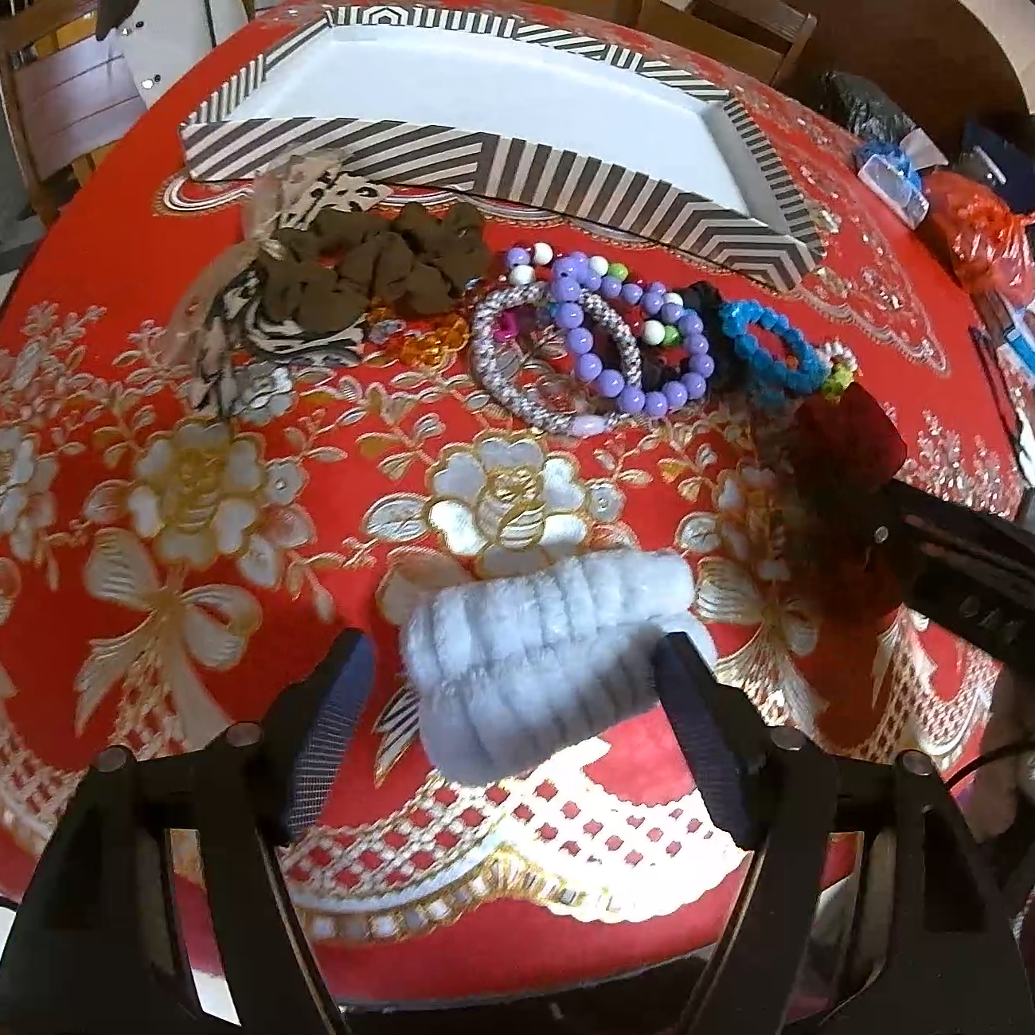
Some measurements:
Is the white scrunchie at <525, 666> narrow enough relative to a 5.8 cm gripper opening? Yes
Going by the photo, to move the white scrunchie to where the striped tray at <768, 242> is, would you go right or left? Right
To be at the white scrunchie, must the striped tray at <768, 242> go farther from the camera or closer to it? Closer
